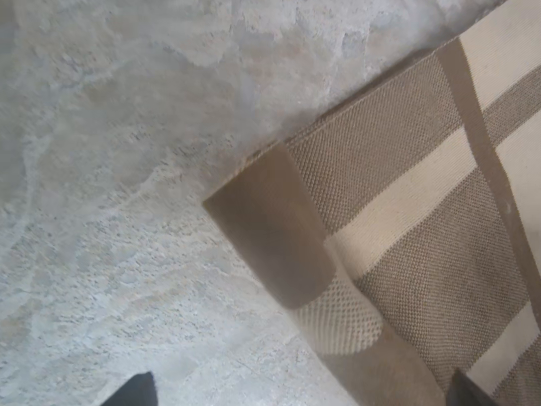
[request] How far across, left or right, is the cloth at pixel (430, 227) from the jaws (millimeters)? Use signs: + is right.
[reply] 89
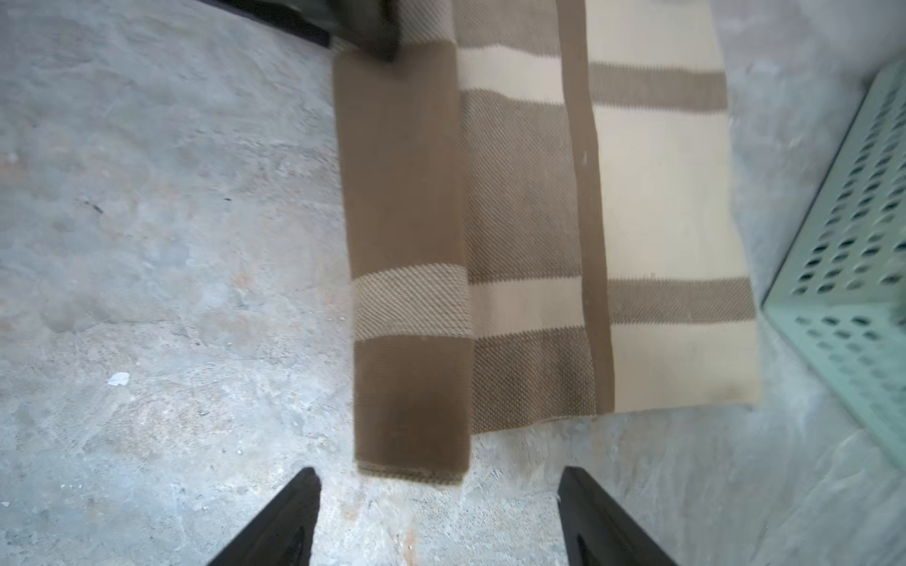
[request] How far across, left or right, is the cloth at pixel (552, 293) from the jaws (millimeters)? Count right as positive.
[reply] 75
